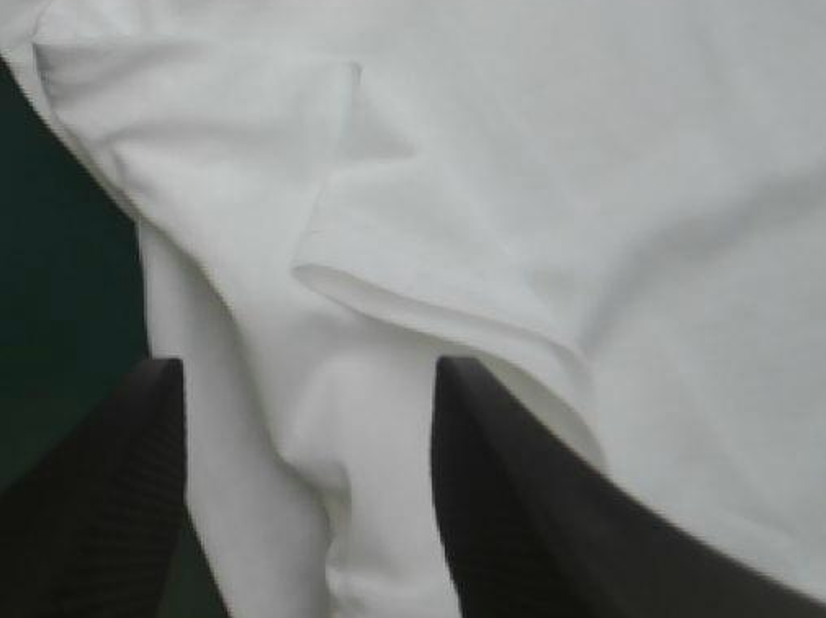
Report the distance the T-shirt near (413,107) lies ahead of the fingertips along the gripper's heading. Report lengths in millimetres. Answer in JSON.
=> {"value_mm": 163}
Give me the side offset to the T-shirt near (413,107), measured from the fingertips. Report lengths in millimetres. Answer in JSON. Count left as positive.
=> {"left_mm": -36}
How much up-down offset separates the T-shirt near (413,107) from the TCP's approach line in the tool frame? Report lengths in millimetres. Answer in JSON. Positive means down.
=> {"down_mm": -6}
